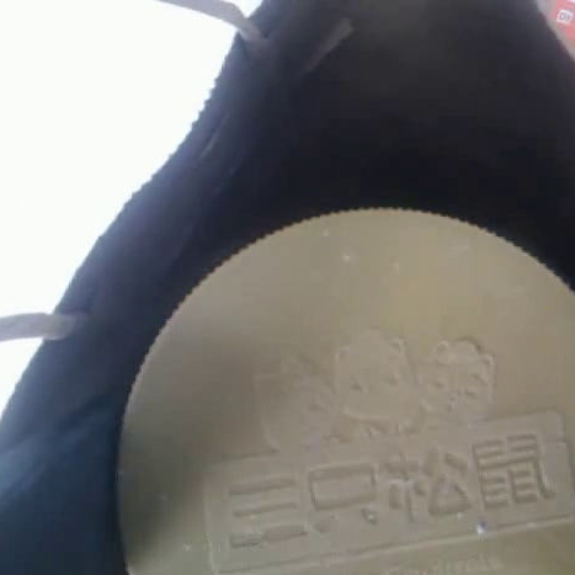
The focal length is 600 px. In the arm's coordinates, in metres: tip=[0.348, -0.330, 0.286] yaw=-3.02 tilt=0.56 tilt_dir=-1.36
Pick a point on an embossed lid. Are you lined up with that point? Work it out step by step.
Embossed lid: at (379, 418)
Spot straight below the gripper: (386, 429)
Error right in the image ≈ -0.001 m
Error up in the image ≈ 0.003 m
Image right, in the arm's axes = (cos(yaw), sin(yaw)) = (cos(-3.02), sin(-3.02)) = (-0.993, -0.121)
Image up, in the arm's axes = (-sin(yaw), cos(yaw)) = (0.121, -0.993)
Move = error right × image right + error up × image up = -0.001 × (-0.993, -0.121) + 0.003 × (0.121, -0.993) = (0.001, -0.003) m
Target = tip + move = (0.348, -0.330) + (0.001, -0.003) = (0.349, -0.333) m
Distance to move = √(0.001² + (-0.003)²) = 0.003 m
Lined up (within 0.02 m)? 0.003 < 0.02, so yes
